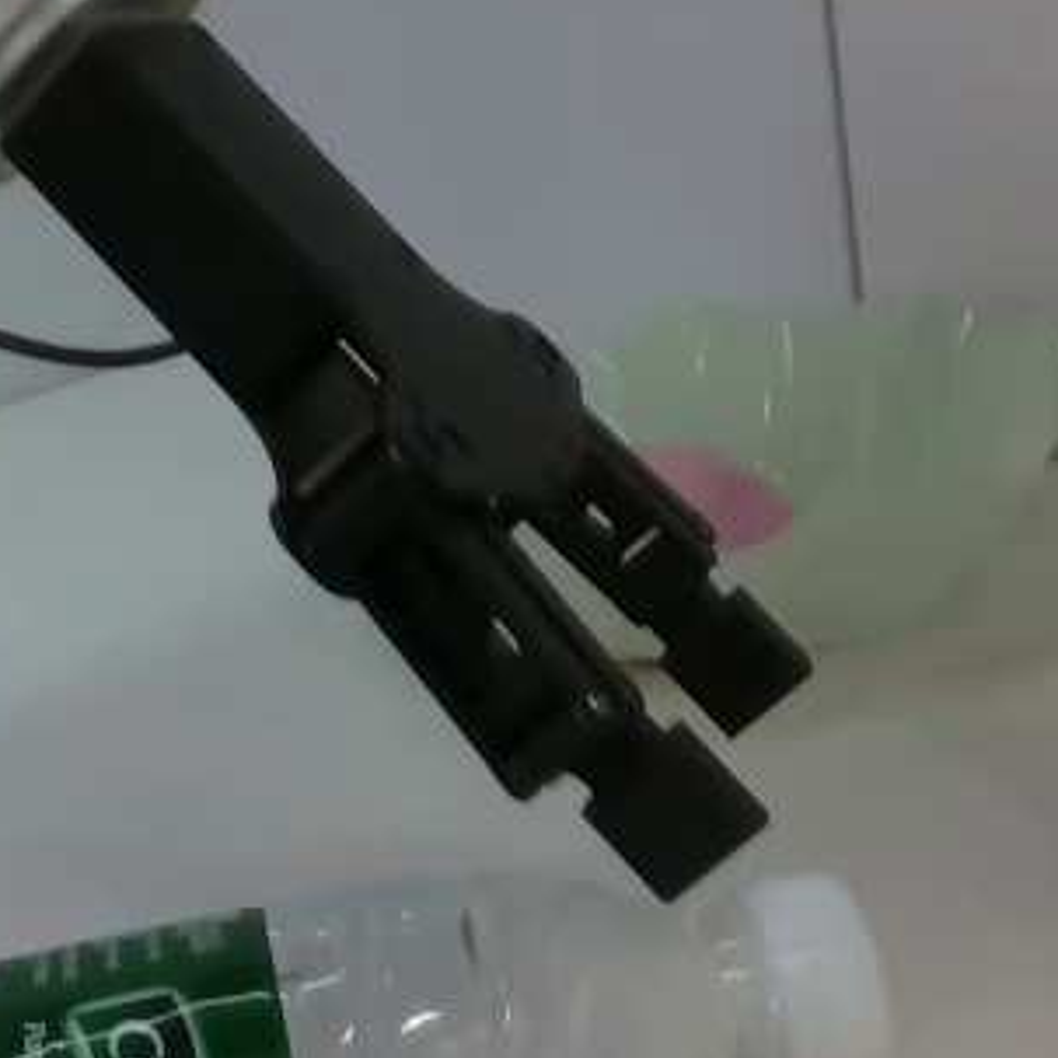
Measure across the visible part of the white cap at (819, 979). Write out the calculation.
Actual size ~ 1.8 cm
Edges: (774, 991), (882, 963)
Size in pixels = sqrt((882 - 774)**2 + (991 - 963)**2) = 112 px
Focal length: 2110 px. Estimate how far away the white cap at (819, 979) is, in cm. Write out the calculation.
Depth = focal length * actual size / size in pixels = 2110 * 1.8 / 112 = 33.9 cm
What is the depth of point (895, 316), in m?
0.66
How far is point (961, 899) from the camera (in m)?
0.43
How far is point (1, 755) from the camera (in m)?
0.59
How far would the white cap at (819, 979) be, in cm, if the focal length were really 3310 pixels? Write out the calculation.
Depth = focal length * actual size / size in pixels = 3310 * 1.8 / 112 = 53.2 cm
